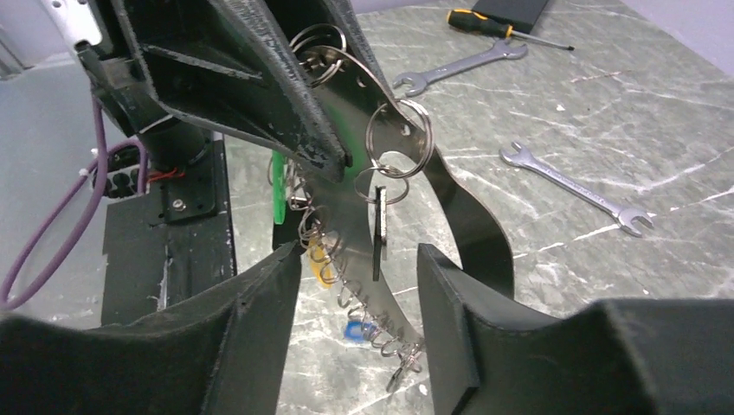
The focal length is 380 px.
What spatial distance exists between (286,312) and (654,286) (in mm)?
372

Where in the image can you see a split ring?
(428, 139)

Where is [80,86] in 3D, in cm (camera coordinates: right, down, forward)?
(-42.4, -17.3, 53.6)

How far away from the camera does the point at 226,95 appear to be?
13.4 cm

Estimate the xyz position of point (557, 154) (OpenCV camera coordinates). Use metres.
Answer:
(0.221, -0.062, 0.448)

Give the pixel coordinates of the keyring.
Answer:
(344,43)

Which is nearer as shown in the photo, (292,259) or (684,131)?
(292,259)

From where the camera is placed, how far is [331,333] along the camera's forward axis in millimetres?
328

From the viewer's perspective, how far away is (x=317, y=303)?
0.344 meters

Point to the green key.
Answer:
(278, 194)

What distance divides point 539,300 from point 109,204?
1.494ft

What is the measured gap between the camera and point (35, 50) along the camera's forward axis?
560 millimetres

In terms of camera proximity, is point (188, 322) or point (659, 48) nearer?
point (188, 322)

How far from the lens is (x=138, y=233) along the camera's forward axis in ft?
1.262

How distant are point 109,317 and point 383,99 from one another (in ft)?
1.137

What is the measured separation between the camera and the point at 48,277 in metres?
0.359

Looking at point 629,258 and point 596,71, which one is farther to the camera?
point 596,71

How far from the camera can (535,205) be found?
40.5 cm

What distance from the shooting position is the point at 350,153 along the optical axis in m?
0.121

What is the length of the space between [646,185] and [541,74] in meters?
0.216

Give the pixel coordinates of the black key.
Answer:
[378,234]

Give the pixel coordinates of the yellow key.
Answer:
(323, 264)

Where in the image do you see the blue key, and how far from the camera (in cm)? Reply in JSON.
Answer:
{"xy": [353, 328], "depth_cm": 32.9}
